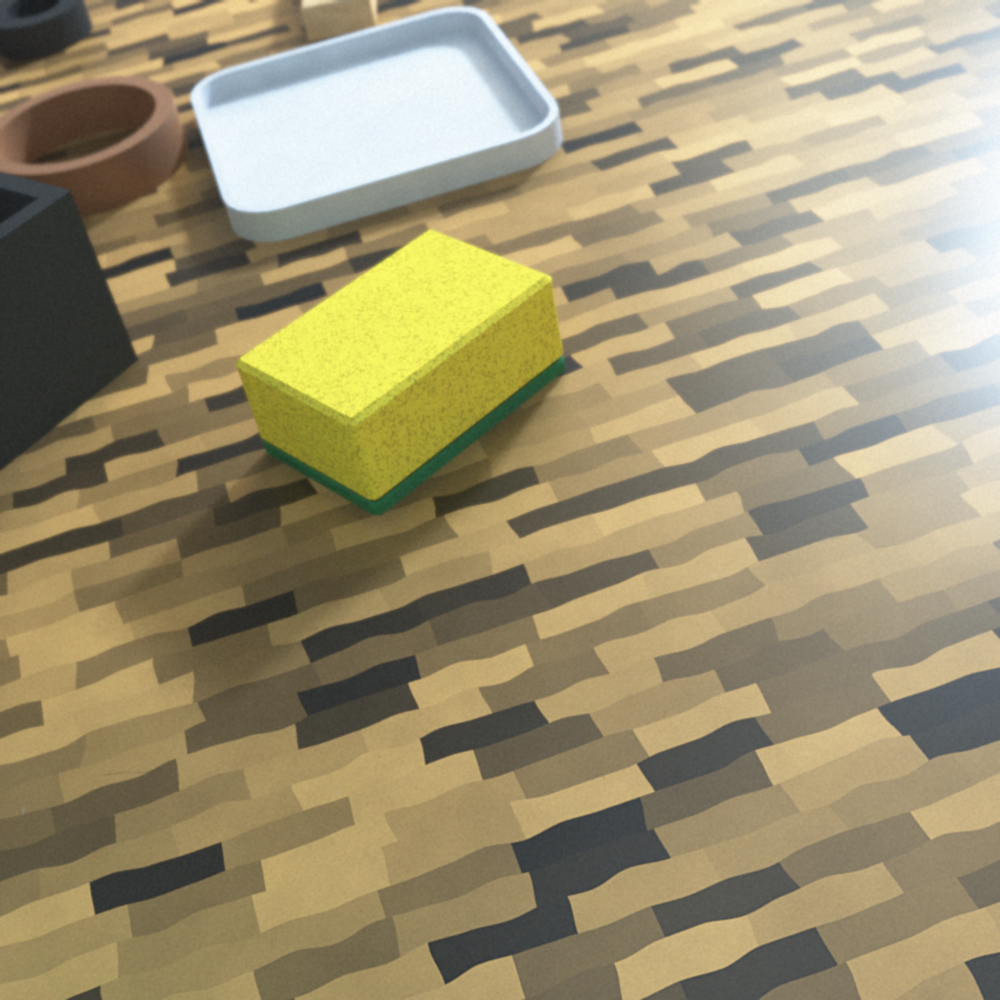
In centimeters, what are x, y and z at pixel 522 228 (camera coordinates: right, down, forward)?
(0.9, -11.0, 59.0)

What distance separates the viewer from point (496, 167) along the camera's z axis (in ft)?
2.037

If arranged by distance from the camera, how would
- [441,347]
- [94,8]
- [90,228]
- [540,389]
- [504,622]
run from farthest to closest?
[94,8]
[90,228]
[540,389]
[441,347]
[504,622]

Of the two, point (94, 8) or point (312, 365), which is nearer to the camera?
point (312, 365)

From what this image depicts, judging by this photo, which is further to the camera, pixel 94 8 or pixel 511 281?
pixel 94 8

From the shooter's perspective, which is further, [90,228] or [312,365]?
[90,228]

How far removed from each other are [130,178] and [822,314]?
1.059 feet

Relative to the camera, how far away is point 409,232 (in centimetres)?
60.2

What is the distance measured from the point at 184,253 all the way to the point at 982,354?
329 millimetres

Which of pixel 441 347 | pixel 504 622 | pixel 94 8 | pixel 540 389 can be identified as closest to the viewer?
pixel 504 622

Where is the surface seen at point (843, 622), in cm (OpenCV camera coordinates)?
(9.6, 3.4, 40.8)

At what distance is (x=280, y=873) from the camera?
1.231ft

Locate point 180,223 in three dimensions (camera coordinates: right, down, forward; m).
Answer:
(-0.140, -0.121, 0.638)

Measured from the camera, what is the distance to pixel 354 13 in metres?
0.750

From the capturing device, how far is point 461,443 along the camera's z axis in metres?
0.487

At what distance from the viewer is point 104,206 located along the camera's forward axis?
2.149ft

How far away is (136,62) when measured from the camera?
2.545 feet

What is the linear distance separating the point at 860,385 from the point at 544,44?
0.311 metres

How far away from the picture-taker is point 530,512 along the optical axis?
46.2cm

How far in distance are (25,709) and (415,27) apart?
0.430 metres

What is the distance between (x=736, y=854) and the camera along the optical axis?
0.358m

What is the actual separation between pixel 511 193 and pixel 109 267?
0.571 feet

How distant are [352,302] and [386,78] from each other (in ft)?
0.828
